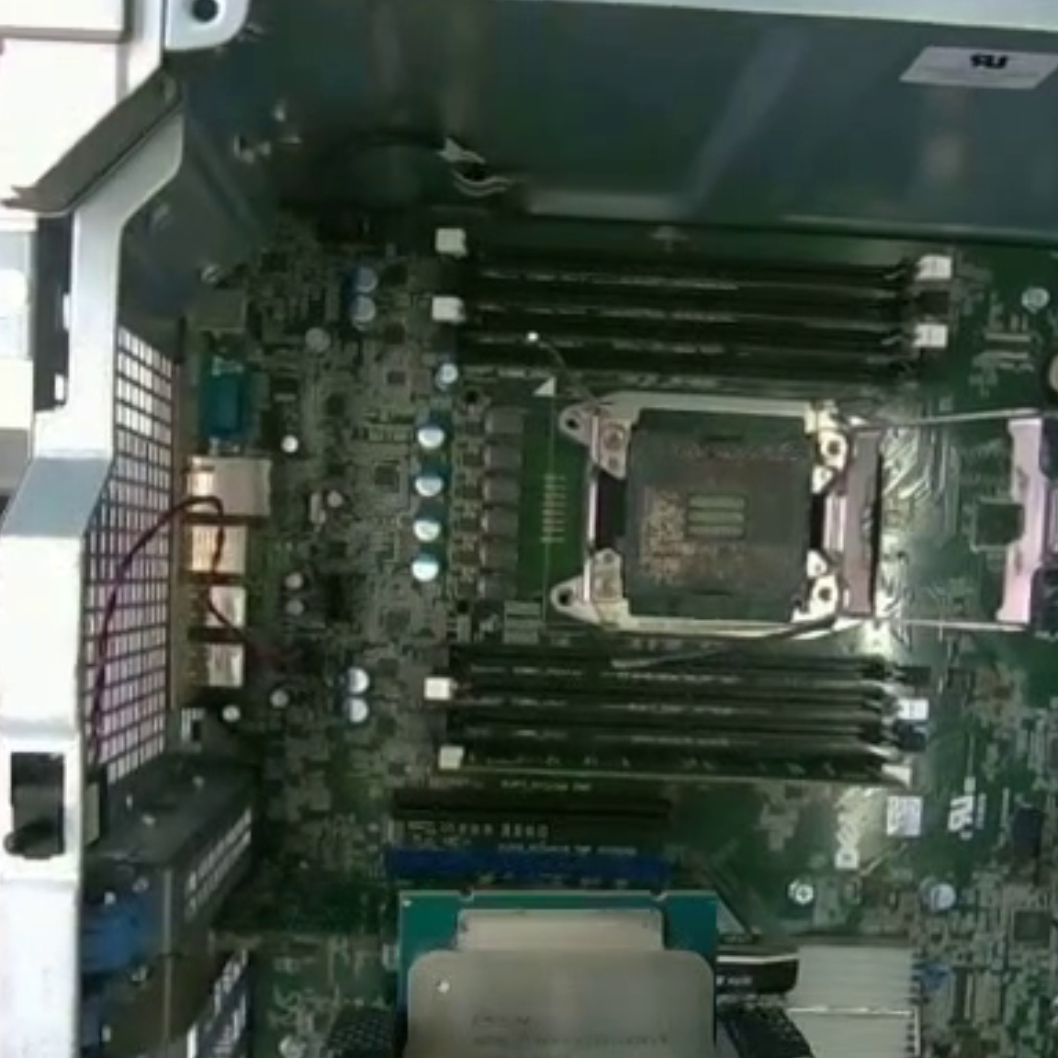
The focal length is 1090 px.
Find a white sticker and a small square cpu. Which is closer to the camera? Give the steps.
White sticker: at (946, 67), depth ≈ 23.3 cm
Small square cpu: at (560, 1007), depth ≈ 14.6 cm
Comparison: 14.6 < 23.3
Answer: small square cpu
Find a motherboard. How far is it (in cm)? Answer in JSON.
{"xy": [621, 557], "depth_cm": 34.7}
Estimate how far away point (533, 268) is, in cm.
34.1
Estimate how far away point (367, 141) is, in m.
0.287
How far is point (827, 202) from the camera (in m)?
0.322
